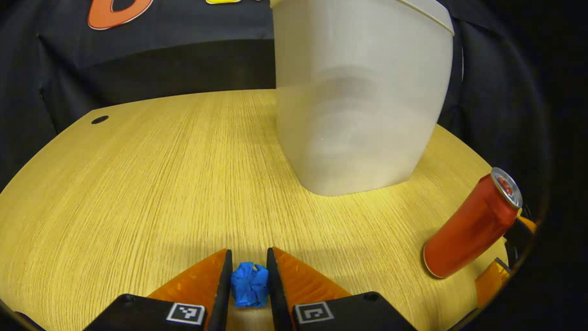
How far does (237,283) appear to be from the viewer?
0.107m

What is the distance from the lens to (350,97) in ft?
0.501

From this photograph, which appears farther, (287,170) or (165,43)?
(165,43)

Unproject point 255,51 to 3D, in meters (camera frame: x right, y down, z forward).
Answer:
(-0.093, -0.379, 0.511)

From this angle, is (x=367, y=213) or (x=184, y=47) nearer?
(x=367, y=213)

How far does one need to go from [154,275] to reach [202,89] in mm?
571

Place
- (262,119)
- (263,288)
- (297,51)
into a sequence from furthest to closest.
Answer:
(262,119), (297,51), (263,288)

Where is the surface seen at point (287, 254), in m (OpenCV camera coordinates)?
(-0.002, 0.070, 0.131)

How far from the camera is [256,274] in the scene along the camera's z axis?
0.374ft

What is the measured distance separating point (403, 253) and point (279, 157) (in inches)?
8.03

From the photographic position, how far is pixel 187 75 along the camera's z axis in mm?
485

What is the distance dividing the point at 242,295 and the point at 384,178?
208 mm

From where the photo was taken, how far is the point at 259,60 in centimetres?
53.1

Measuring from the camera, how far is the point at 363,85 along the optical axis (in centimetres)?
14.7

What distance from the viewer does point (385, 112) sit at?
16.9cm

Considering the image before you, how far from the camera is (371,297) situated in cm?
7.3

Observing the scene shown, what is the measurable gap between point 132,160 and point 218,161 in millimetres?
135

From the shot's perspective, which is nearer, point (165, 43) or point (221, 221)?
point (221, 221)

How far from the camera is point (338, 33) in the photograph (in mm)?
118

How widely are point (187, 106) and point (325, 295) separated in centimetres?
49.8

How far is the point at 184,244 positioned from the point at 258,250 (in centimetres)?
6.4

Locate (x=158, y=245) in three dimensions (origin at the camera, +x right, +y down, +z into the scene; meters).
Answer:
(-0.115, 0.080, 0.138)

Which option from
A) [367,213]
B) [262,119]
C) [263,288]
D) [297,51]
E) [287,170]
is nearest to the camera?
[263,288]
